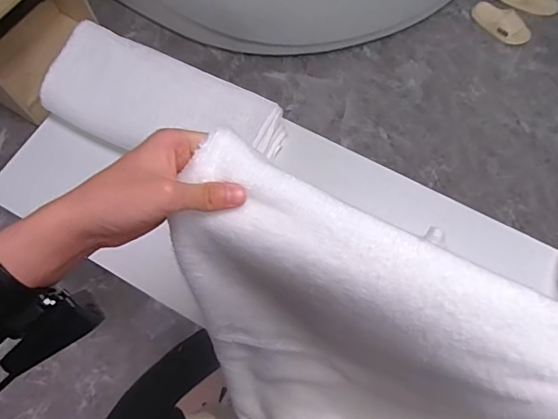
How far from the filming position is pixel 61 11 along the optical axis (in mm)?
1750

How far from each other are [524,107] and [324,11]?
2.860 ft

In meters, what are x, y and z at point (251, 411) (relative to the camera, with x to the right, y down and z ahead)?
(-0.037, 0.274, 0.619)

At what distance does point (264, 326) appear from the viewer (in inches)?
18.44

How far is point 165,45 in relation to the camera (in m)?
1.877

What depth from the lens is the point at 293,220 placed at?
33.5 cm

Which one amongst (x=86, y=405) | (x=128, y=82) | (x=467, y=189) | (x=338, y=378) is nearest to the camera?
(x=338, y=378)

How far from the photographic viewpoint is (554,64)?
1.830 m

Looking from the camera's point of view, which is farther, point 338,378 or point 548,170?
point 548,170

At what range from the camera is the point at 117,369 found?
55.99 inches

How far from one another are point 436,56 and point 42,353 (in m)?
1.864

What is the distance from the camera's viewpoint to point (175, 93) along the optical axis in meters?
0.789

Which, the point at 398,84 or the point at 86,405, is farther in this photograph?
the point at 398,84

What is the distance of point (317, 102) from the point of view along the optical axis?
1.748 metres

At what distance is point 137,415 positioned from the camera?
1.380 meters

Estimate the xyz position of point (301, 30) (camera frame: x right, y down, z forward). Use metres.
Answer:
(0.093, -0.744, 1.897)

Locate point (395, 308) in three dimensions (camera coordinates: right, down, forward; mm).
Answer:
(90, 76, 349)

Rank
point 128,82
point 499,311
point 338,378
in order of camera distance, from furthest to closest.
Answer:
point 128,82 → point 338,378 → point 499,311

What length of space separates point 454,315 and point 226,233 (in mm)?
180

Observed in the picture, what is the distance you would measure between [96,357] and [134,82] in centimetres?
100.5

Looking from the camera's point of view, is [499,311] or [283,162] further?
[283,162]

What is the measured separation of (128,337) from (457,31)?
1724 mm

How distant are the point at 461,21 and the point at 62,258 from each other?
1.992m
